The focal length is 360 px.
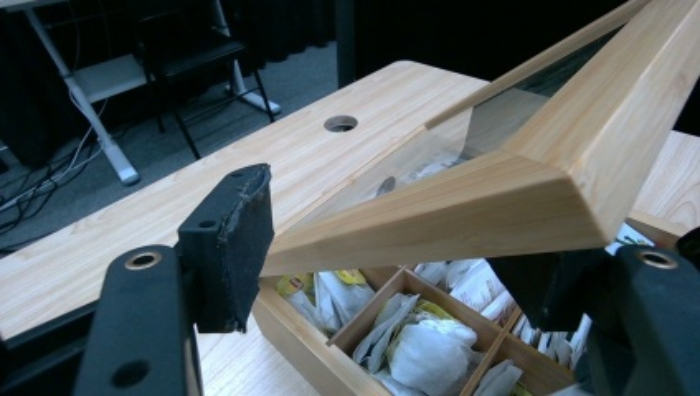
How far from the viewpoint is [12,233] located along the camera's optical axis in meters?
1.407

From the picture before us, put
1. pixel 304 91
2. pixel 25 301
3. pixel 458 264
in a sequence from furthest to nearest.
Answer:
1. pixel 304 91
2. pixel 25 301
3. pixel 458 264

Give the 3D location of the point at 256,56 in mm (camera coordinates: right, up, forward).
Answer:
(-666, 1008, 2543)

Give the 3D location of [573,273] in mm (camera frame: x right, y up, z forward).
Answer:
(49, -16, 78)

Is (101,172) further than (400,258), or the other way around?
(101,172)

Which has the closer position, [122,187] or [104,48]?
[122,187]

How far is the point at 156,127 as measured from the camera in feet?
6.493

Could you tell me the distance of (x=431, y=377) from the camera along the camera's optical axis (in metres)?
0.202

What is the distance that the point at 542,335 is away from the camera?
7.74 inches

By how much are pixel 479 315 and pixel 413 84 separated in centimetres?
48.4

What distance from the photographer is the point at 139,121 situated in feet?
6.667

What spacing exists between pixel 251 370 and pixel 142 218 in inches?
9.31

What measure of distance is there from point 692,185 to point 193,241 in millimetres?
501

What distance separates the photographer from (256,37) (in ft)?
8.133

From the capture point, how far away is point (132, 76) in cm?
171.3

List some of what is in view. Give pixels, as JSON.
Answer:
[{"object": "wooden lid", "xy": [529, 193]}]

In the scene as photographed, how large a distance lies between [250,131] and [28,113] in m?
1.005

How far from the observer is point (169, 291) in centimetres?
6.5
